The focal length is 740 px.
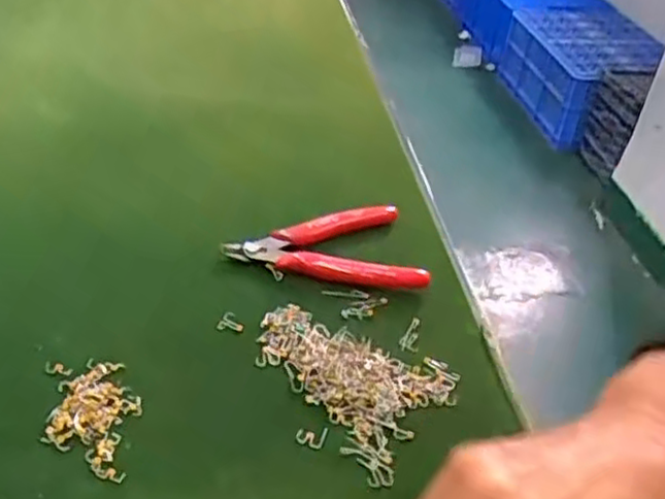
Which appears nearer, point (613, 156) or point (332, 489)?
point (332, 489)

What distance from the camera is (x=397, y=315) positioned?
44.0cm

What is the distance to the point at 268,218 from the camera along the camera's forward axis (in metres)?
0.515

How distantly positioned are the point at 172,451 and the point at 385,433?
0.333 ft

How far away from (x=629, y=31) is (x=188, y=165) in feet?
6.843

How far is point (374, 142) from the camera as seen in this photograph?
23.16 inches

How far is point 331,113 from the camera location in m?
0.617

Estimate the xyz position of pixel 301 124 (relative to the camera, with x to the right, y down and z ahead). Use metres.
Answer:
(-0.025, -0.100, 0.595)

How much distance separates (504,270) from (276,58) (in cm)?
115.1

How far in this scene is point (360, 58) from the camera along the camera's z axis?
2.365ft

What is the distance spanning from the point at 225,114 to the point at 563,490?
1.463 feet

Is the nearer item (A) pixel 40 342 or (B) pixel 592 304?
(A) pixel 40 342

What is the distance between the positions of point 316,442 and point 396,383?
2.31 inches

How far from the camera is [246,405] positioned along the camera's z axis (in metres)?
0.370

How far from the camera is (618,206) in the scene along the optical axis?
181.6 cm

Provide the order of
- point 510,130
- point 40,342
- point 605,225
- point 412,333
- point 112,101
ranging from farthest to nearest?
point 510,130 > point 605,225 > point 112,101 > point 412,333 > point 40,342

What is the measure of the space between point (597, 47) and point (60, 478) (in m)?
2.198

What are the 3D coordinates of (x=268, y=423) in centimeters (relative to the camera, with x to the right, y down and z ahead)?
(-3.1, 8.5, 36.2)

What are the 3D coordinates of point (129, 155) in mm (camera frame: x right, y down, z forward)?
(-144, -67, 526)

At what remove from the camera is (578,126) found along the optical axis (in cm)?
205.0

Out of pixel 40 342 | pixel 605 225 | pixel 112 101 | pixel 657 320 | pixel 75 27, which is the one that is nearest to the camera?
pixel 40 342

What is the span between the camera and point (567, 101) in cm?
210.8

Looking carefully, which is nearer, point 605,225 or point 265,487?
point 265,487
